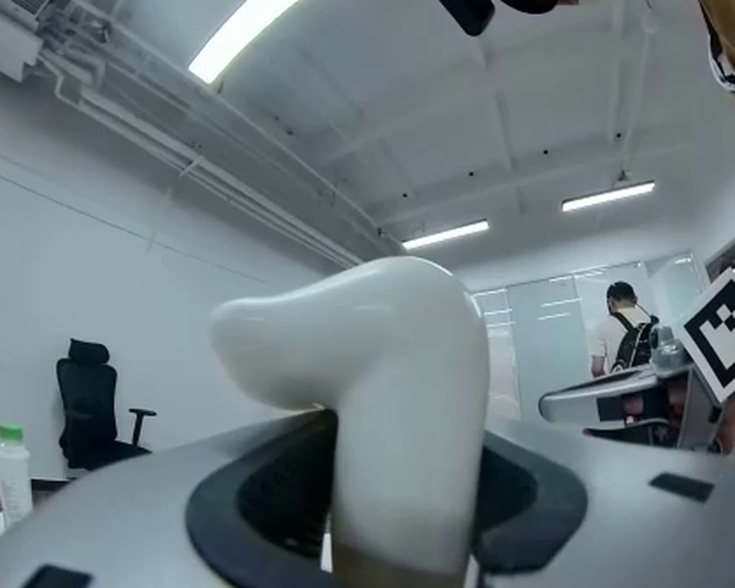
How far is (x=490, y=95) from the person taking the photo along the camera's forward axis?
228.0cm

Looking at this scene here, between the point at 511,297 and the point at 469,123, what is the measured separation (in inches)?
104.00

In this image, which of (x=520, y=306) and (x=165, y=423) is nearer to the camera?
(x=165, y=423)

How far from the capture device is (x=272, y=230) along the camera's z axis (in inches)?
133.45

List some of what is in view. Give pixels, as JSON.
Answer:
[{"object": "soap dish", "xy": [372, 369]}]

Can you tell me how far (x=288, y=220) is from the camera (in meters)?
2.89

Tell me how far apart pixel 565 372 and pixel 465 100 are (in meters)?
3.83

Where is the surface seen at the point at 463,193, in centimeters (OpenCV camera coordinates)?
(140.3, -146.8, 355.7)

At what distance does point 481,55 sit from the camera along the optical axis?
1871 millimetres

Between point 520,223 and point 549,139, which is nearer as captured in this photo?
point 549,139

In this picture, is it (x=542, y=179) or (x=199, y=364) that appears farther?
(x=542, y=179)

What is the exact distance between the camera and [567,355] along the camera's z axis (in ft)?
10.50

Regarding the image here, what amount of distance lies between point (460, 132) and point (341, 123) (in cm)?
144.9

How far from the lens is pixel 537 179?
3.16 metres

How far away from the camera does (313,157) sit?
3.22 metres

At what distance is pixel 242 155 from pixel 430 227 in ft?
10.35

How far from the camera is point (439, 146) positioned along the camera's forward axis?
9.908ft

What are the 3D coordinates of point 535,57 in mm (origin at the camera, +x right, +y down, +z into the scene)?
(1653, -2375, 1772)
